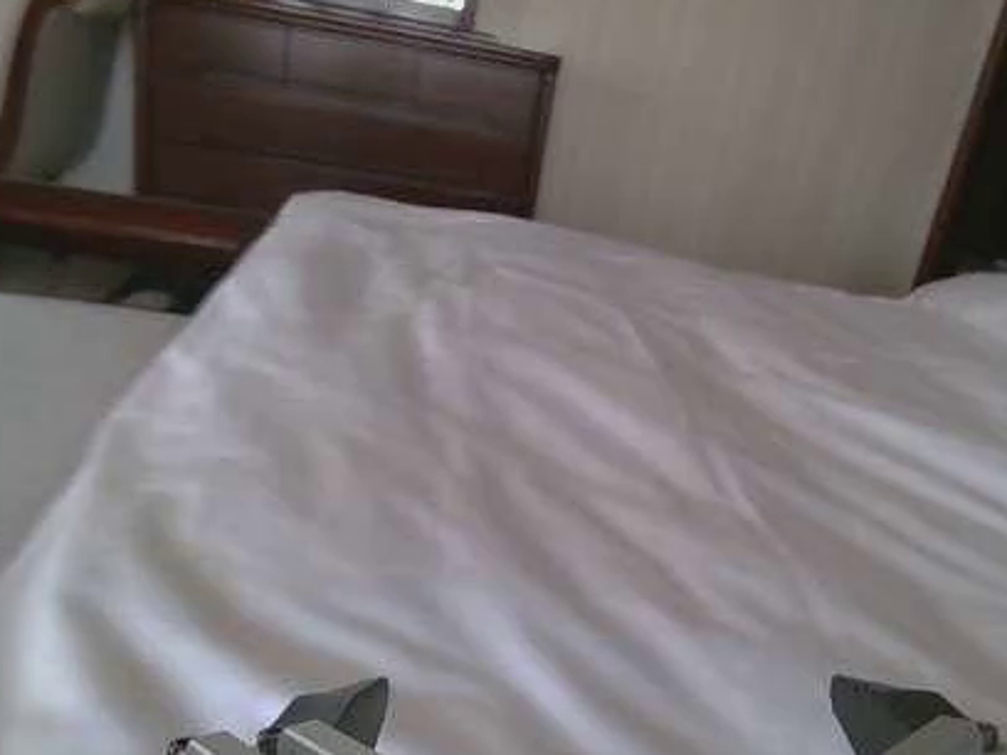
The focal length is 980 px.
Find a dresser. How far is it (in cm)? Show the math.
Position in the image: (267, 97)
Endpoints: (137, 84), (543, 142)
Span in the image = sqrt((543 - 137)^2 + (142 - 84)^2) = 410 px
True span: about 112.7 cm
Depth = focal length * true span / span in the image = 980 * 112.7 / 410 = 269.4 cm
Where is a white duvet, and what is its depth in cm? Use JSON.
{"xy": [600, 492], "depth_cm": 64.7}
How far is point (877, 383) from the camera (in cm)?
97.1
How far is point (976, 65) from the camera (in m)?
3.410
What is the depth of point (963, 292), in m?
1.656
